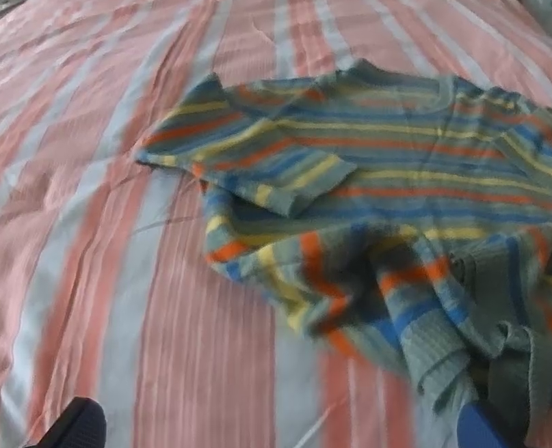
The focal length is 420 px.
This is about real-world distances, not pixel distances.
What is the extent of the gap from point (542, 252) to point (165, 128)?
1.049ft

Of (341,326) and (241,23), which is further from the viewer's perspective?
(241,23)

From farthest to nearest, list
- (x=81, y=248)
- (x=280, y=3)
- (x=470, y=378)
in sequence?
(x=280, y=3)
(x=81, y=248)
(x=470, y=378)

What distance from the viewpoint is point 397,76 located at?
47.5 cm

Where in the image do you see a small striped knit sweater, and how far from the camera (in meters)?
(393, 186), 0.323 meters

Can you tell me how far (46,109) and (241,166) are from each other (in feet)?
0.99

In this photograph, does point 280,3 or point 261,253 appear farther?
point 280,3

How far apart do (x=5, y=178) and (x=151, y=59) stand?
262 mm

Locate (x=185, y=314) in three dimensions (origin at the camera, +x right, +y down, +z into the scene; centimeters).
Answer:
(-5.4, 5.3, 24.5)

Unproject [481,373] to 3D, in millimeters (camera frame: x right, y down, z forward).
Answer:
(115, 81, 207)

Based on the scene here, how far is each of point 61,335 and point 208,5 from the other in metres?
0.69

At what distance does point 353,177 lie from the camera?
33.2 cm

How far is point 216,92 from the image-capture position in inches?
16.10

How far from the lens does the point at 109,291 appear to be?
0.852 feet

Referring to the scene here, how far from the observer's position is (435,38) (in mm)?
596

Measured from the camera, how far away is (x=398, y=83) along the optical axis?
46.2cm

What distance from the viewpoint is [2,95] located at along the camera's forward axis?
52.1cm

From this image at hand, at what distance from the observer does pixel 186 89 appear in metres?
0.46
